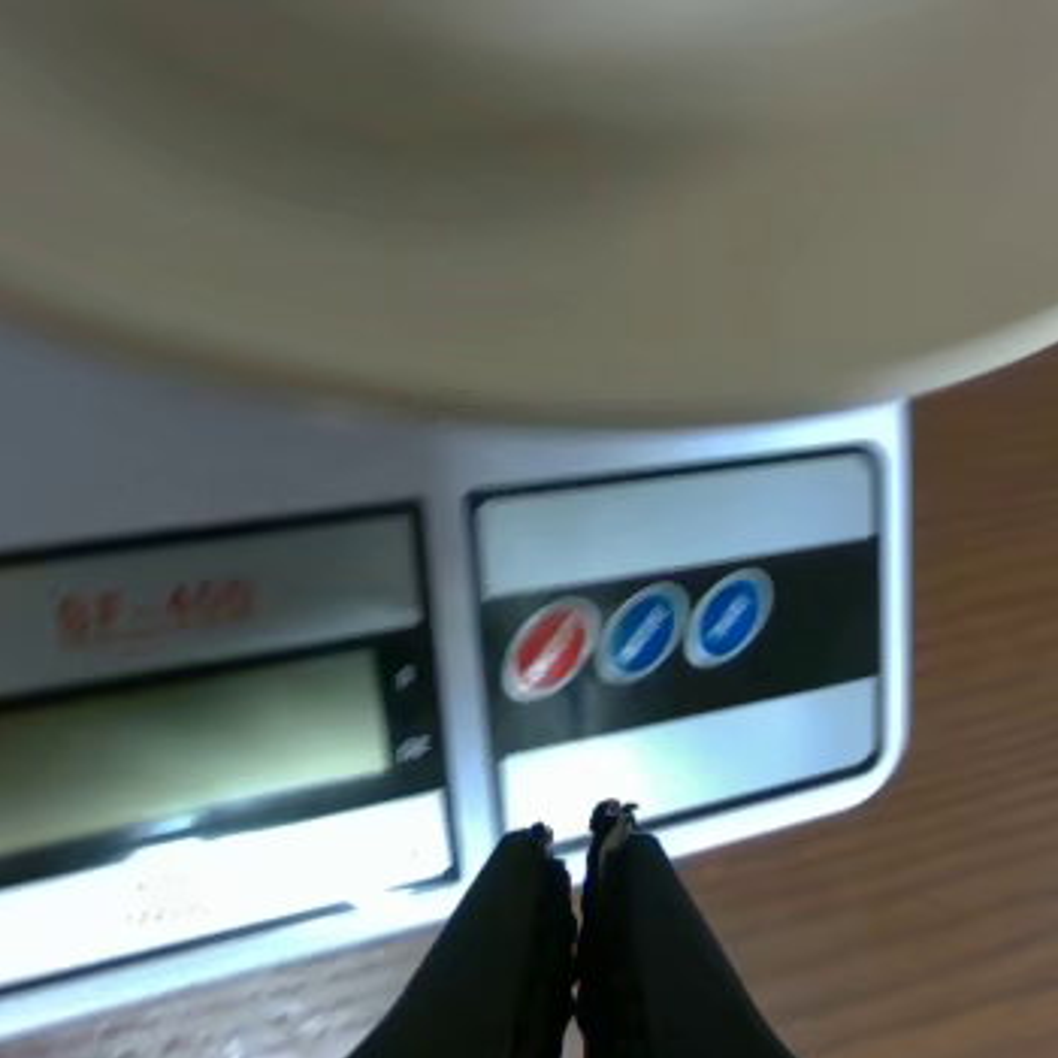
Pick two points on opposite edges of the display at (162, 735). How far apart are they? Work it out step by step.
Actual span ≈ 1.8 cm
Endpoints: (153, 686), (179, 820)
Span in pixels = √((179 - 153)² + (820 - 686)²) = 136 px
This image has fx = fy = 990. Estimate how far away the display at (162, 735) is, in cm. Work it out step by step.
Depth = focal length × actual span / span in pixels = 990 × 1.8 / 136 = 13.1 cm
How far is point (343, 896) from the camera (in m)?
0.135
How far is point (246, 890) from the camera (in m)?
0.130
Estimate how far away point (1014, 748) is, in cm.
19.5
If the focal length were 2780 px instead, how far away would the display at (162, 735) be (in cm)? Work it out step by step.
Depth = focal length × actual span / span in pixels = 2780 × 1.8 / 136 = 36.8 cm
